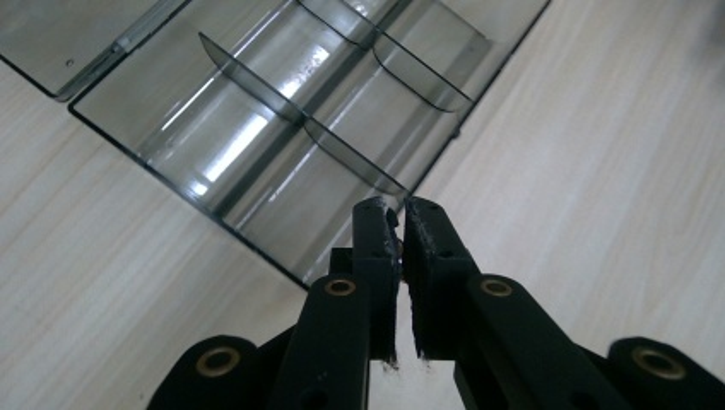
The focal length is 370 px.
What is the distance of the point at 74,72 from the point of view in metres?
0.145

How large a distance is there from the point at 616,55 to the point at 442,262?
0.830 ft

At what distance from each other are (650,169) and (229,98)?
0.255 meters

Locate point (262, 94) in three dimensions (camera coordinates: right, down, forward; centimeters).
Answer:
(-5.0, -5.6, 18.6)

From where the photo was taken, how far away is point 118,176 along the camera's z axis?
0.578 feet

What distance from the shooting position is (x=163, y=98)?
18.5cm

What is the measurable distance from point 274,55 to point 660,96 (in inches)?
9.83

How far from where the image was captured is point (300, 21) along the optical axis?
8.08 inches

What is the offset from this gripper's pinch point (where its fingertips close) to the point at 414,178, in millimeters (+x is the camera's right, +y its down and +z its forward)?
(18, -22, 87)

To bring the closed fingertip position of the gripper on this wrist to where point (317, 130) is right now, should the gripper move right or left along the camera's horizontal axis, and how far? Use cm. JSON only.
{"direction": "left", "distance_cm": 3.2}

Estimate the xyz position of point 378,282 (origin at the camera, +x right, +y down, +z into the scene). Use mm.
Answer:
(3, 16, 78)

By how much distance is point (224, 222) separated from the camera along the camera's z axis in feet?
0.587

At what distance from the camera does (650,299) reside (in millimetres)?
215

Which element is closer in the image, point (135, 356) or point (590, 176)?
point (135, 356)

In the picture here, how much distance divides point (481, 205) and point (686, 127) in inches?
6.35

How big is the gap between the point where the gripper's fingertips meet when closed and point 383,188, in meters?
0.081

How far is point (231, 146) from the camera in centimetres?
18.7

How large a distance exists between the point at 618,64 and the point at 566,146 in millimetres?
76

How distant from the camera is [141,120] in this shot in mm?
181

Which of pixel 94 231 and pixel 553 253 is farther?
pixel 553 253

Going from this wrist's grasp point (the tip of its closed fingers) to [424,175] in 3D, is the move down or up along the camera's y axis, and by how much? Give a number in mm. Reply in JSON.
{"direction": "up", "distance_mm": 24}

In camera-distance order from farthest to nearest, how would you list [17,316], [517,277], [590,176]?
[590,176] > [517,277] > [17,316]

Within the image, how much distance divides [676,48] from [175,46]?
0.321 metres

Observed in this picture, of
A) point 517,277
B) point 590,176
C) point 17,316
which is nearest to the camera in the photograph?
point 17,316

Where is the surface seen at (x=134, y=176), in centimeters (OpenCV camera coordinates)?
(-11.0, -1.4, 17.7)

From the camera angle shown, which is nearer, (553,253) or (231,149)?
(231,149)

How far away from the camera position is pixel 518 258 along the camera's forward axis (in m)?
0.204
